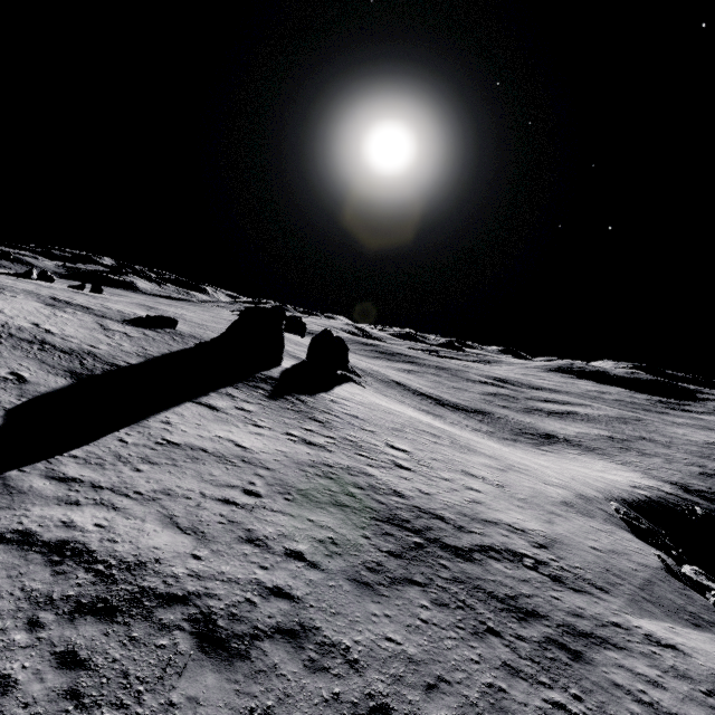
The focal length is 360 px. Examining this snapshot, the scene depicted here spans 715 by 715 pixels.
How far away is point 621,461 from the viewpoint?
2379 inches

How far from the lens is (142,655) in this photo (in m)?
6.69

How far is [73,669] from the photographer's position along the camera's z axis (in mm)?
6172

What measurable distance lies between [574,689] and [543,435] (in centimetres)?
7014

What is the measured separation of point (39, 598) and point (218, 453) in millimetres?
8193

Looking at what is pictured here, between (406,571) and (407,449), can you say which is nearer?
(406,571)

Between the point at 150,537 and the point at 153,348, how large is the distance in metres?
23.6

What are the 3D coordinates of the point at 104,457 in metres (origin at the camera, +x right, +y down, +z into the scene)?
(-9.19, 3.63, 12.98)

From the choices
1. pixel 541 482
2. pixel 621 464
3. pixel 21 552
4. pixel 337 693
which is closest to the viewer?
pixel 337 693

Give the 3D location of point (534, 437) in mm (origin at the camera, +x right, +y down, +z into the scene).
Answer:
(33650, 15180, 67938)

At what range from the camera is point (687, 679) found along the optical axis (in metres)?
9.41

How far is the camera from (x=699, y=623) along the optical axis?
12.6 m

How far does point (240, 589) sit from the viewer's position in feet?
28.6

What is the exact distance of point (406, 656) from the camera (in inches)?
319

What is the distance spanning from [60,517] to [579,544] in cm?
1907

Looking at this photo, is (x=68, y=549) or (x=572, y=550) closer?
(x=68, y=549)

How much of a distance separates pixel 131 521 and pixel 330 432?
12377 mm

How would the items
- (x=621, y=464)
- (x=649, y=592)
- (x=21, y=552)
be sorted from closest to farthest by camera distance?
(x=21, y=552)
(x=649, y=592)
(x=621, y=464)

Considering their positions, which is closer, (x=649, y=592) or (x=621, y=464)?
(x=649, y=592)

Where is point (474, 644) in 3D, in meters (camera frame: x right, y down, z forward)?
(2.91, 7.14, 8.91)

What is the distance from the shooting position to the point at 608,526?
19.7 m

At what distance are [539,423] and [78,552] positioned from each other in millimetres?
86050

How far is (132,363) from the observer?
79.6 feet
